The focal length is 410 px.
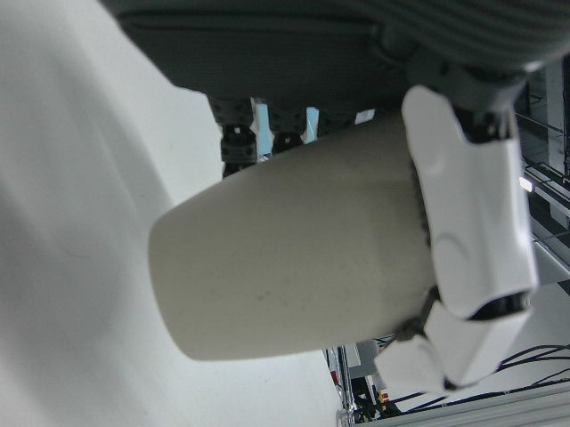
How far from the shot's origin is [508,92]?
0.07 m

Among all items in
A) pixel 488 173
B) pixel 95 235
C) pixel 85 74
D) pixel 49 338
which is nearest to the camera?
pixel 488 173

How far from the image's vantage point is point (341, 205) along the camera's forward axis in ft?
0.33

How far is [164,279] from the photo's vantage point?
0.378 feet

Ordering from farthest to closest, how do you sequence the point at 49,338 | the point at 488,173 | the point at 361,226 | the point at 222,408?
the point at 222,408 > the point at 49,338 > the point at 361,226 > the point at 488,173

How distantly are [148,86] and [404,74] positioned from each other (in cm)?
23.3

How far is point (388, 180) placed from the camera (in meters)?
0.10

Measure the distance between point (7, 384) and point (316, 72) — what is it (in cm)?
12.1

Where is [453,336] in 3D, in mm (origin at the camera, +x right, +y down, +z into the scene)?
(34, 26, 84)

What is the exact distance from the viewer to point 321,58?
0.265ft

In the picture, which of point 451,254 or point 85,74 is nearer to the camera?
point 451,254

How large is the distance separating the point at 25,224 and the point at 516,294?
0.482 ft

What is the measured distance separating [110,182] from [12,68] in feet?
0.21

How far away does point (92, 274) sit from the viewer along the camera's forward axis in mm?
168

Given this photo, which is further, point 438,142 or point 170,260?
point 170,260

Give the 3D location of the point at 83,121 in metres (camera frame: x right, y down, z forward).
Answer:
(-0.094, -0.042, 0.191)

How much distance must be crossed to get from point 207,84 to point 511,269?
0.235 feet

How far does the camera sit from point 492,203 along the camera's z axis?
0.07 meters

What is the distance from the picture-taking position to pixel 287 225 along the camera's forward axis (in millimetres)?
103

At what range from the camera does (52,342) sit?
0.14 metres

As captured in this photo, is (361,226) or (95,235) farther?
(95,235)

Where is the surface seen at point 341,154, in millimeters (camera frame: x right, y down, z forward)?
(14, -15, 105)

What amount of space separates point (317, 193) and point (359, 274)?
2.2 cm
